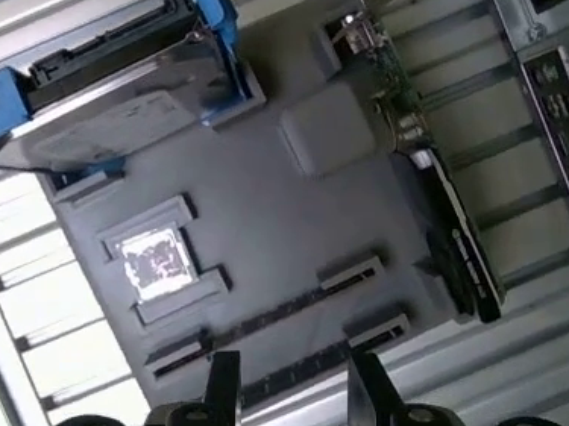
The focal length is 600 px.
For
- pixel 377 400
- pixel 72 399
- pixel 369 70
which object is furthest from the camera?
pixel 72 399

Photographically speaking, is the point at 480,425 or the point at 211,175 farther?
the point at 480,425

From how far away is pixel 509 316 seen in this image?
0.369 meters

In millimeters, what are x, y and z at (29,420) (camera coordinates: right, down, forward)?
(-156, 127, 362)

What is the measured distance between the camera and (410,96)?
0.275m

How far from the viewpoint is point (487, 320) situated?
0.959 ft

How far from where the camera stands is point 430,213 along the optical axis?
291 millimetres

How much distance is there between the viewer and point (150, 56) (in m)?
0.197

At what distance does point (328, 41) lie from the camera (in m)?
0.310

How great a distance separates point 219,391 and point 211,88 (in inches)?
6.95

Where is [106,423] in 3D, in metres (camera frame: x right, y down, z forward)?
(-0.032, 0.038, 0.108)

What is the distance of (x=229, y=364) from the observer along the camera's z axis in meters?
0.146

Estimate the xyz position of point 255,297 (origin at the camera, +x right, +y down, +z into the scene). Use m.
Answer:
(-0.017, 0.050, 0.355)

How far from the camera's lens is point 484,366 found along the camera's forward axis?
37.1 cm

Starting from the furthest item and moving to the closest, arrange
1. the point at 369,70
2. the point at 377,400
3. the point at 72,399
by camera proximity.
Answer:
the point at 72,399 → the point at 369,70 → the point at 377,400

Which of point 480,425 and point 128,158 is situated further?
point 480,425

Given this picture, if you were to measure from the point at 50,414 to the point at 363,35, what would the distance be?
0.938ft

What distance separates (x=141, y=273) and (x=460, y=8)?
0.795 feet

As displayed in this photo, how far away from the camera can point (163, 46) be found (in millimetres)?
197

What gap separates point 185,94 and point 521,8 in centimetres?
20.8

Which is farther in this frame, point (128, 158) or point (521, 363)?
point (521, 363)

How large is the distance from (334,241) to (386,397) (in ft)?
0.737
